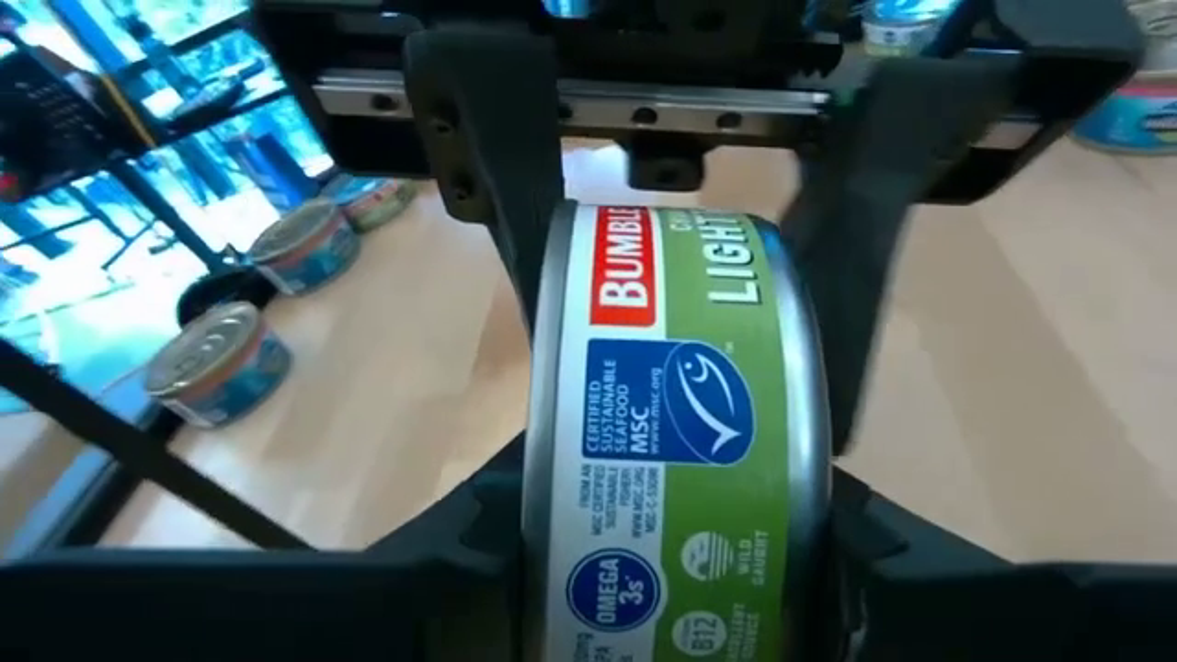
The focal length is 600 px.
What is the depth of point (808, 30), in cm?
13.3
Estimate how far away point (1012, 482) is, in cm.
20.1
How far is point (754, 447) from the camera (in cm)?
6.7
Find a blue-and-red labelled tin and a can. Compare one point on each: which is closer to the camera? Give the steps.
Blue-and-red labelled tin: at (304, 251), depth ≈ 47.7 cm
Can: at (675, 460), depth ≈ 6.6 cm
Comparison: 6.6 < 47.7
Closer to the camera: can
